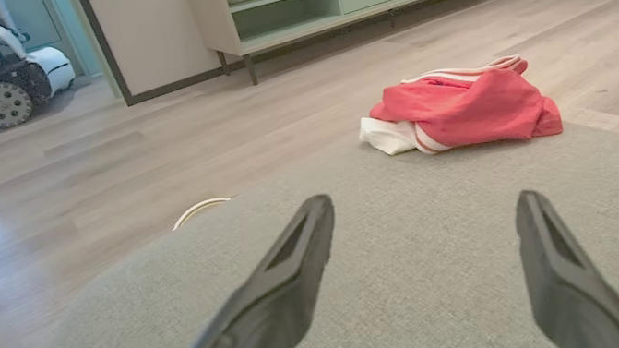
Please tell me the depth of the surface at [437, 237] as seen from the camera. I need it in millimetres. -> 310 millimetres
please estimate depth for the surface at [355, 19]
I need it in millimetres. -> 2285 millimetres
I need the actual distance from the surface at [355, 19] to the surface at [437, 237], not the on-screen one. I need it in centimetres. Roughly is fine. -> 214 centimetres
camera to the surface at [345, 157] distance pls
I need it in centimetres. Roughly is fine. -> 48 centimetres
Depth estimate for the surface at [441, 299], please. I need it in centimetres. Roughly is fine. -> 26 centimetres
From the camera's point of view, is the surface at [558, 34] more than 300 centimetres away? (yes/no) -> No
